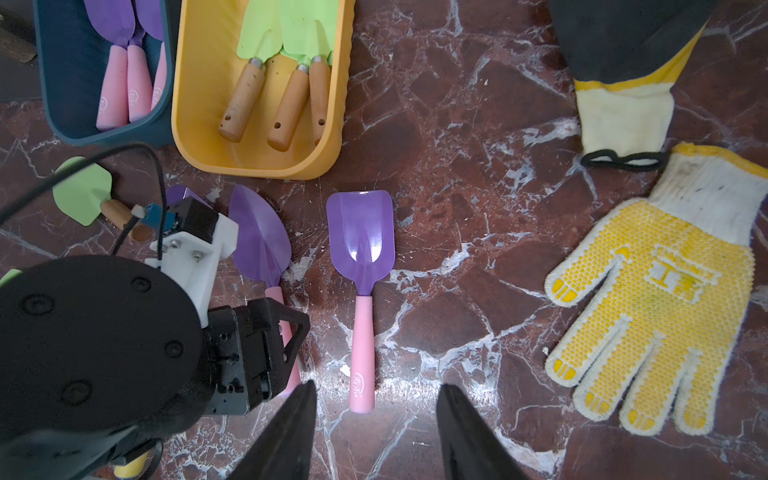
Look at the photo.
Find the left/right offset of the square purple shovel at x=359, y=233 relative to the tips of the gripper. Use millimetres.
19 mm to the left
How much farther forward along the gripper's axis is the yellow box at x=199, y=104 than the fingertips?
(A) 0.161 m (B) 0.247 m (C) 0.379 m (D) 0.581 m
(B)
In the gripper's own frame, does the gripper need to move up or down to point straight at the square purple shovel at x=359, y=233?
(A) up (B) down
(B)
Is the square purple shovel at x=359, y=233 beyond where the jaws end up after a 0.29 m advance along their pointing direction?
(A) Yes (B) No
(B)
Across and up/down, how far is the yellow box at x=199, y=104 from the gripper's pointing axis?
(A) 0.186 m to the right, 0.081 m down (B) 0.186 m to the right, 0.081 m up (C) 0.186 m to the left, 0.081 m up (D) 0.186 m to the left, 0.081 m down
(C)
